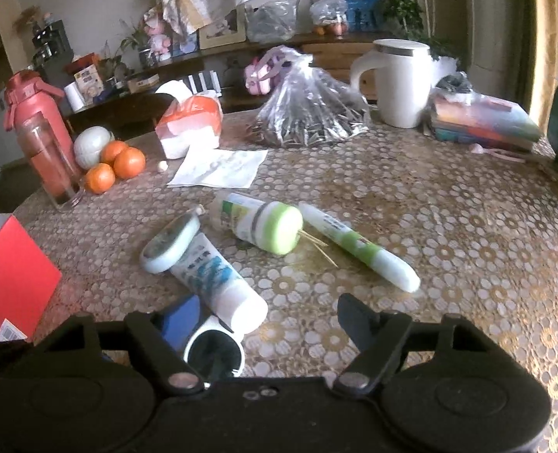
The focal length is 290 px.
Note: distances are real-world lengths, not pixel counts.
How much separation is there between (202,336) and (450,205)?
10.99 inches

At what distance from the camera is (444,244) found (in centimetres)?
24.5

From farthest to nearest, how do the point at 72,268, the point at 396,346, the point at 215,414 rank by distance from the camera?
the point at 72,268
the point at 396,346
the point at 215,414

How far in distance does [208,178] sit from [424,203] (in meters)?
0.270

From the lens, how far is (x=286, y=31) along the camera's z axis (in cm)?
124.0

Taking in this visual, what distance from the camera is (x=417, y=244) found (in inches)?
9.88

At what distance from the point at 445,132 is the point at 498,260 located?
23.3cm

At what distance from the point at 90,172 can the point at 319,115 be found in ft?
1.220

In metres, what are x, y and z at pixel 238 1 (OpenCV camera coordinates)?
(-0.220, -1.278, 1.268)

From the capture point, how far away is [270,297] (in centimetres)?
23.5

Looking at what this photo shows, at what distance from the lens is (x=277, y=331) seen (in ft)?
0.695

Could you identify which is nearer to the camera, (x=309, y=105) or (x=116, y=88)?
(x=309, y=105)

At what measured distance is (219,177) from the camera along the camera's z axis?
0.378m

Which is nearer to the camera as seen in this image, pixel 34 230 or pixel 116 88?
pixel 34 230

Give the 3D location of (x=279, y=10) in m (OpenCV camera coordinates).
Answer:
(0.015, -1.099, 1.172)

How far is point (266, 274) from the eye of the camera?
0.837 ft

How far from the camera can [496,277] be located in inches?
8.12

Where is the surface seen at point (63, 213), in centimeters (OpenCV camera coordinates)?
(-37.4, -2.5, 40.2)

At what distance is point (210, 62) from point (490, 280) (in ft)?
6.139

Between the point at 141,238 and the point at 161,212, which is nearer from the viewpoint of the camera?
the point at 141,238

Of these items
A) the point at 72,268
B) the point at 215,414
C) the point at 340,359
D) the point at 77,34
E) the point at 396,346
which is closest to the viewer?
the point at 215,414

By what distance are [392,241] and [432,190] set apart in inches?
3.92

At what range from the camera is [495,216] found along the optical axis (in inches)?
10.09
